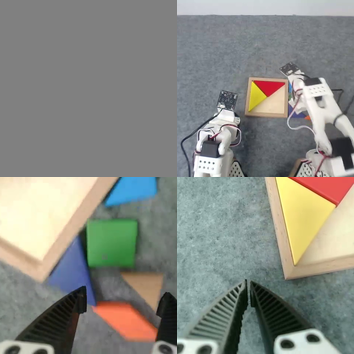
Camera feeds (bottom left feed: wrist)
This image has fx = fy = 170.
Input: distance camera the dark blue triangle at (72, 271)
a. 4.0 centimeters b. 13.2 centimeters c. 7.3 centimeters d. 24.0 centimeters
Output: b
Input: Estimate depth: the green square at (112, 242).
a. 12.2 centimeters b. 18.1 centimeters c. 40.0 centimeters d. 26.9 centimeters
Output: a
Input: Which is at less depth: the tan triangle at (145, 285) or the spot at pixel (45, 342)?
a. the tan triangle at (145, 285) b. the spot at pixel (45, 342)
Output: b
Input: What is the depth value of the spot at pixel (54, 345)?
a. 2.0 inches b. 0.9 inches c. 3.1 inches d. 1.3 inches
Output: c
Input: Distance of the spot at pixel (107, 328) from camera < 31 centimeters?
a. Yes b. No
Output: a
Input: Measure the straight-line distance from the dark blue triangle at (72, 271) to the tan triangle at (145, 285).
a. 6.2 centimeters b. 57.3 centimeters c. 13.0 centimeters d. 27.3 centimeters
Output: a
